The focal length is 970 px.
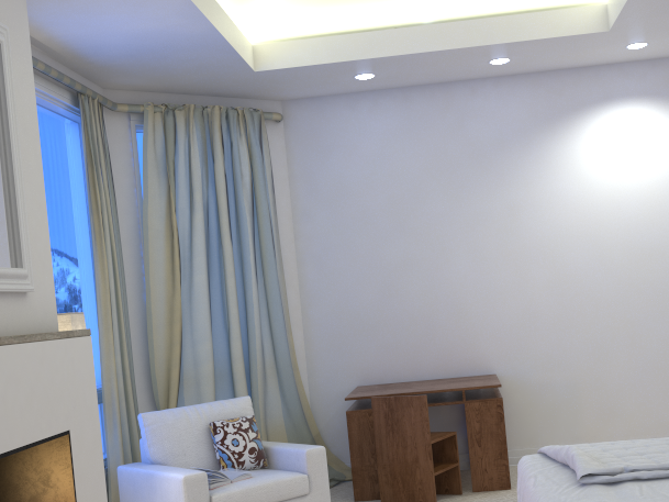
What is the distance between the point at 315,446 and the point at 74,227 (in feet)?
5.76

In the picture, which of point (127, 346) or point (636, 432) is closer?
point (127, 346)

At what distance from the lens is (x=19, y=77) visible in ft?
12.0

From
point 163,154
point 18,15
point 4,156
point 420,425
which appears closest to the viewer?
point 4,156

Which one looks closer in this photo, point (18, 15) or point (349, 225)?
point (18, 15)

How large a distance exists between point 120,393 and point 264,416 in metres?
1.10

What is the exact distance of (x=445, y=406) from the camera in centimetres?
623

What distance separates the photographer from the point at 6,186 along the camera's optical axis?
11.2 feet

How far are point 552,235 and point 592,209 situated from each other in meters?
0.31

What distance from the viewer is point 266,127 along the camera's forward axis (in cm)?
637

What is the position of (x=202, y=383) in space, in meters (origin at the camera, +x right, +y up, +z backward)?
(-0.78, -0.79, -5.77)

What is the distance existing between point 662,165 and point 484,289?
1.37m

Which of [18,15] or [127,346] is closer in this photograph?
[18,15]

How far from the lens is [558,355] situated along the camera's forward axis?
6154 millimetres

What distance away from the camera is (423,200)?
20.7 feet

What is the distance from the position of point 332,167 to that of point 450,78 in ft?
3.11

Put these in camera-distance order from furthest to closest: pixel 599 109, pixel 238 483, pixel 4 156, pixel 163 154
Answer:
pixel 599 109 → pixel 163 154 → pixel 238 483 → pixel 4 156

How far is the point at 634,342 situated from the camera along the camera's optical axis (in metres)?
6.10

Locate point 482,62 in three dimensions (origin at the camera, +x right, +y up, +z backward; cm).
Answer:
(89, 113, -586)

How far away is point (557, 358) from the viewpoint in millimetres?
6157

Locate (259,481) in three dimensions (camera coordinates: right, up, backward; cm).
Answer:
(-35, -108, -451)

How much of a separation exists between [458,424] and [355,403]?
76 cm

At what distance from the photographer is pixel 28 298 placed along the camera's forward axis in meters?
3.51
